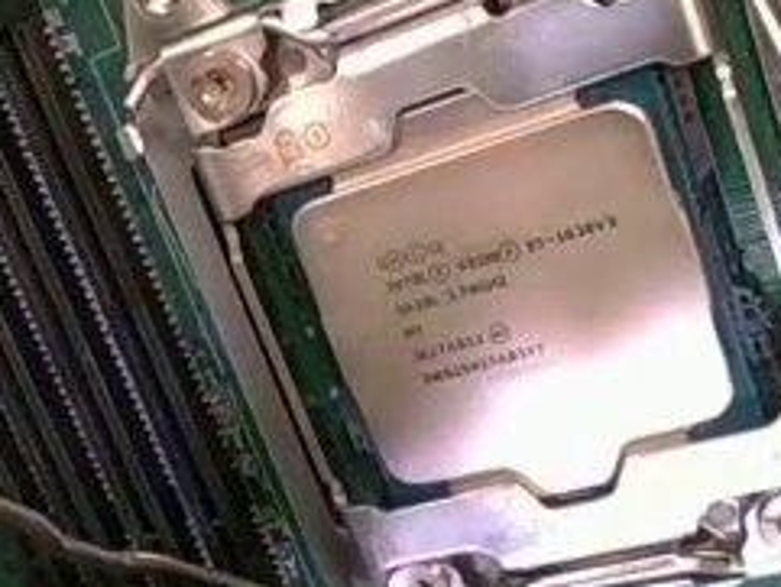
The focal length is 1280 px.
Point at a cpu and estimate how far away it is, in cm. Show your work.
Pixel: (529, 299)
Endpoints: (346, 382), (699, 252)
Apparent span = √((699 - 346)² + (382 - 252)²) = 376 px
Actual span ≈ 4.3 cm
Depth = focal length · actual span / apparent span = 1280 · 4.3 / 376 = 14.6 cm
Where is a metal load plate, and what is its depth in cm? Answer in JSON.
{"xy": [257, 79], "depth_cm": 15.0}
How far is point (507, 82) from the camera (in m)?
0.139
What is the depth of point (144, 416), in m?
0.177
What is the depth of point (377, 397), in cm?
15.7
